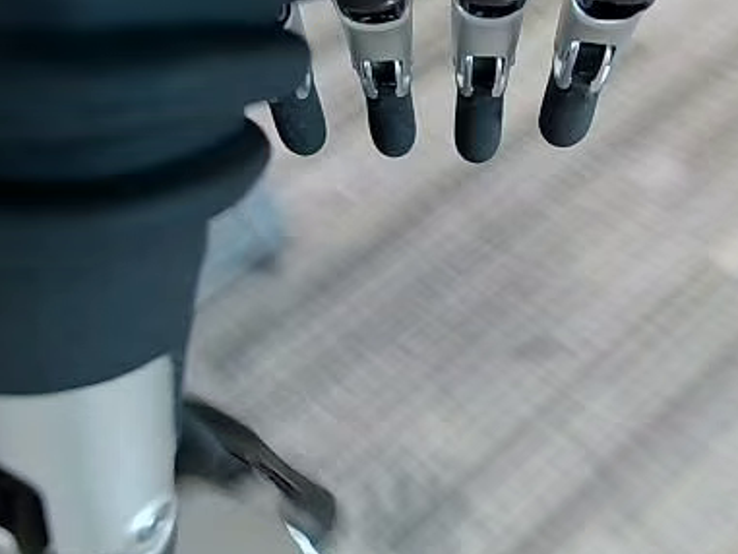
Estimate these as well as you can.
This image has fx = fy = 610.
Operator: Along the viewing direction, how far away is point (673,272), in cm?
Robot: 51.8 cm from the camera.
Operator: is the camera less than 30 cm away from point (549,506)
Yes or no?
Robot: No
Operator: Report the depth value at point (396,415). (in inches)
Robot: It's roughly 19.1 in from the lens.
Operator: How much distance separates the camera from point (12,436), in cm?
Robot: I'd estimate 7.2 cm.
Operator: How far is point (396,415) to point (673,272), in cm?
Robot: I'd say 27.5 cm.
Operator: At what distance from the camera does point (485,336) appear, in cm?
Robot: It's about 50.7 cm away.
